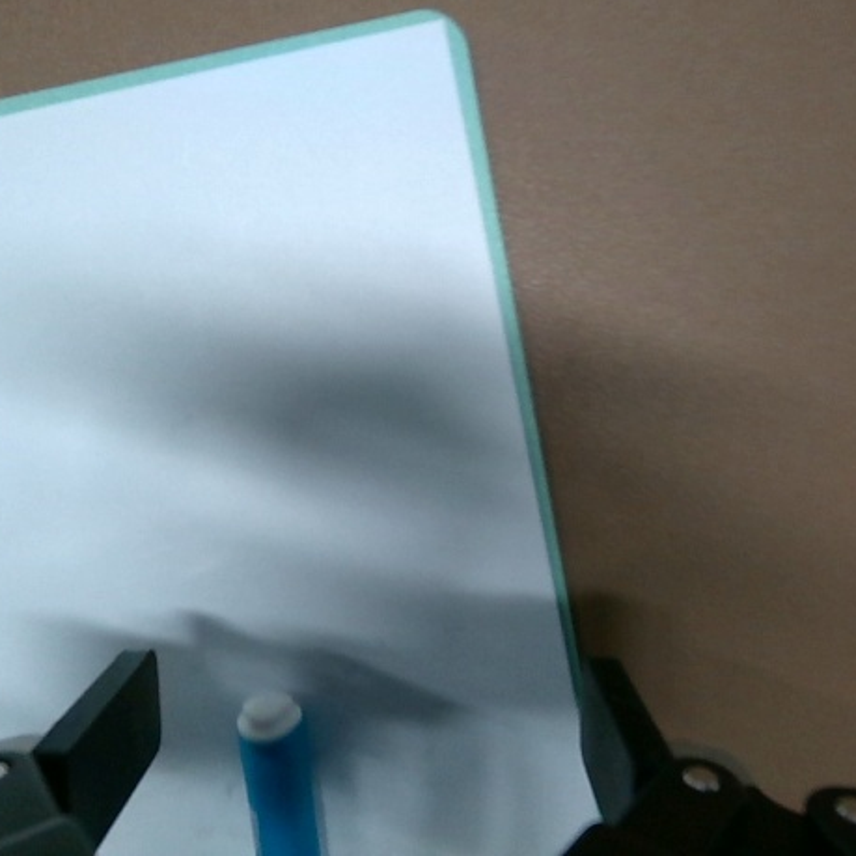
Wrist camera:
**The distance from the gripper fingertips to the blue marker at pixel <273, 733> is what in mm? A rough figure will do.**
About 30 mm.

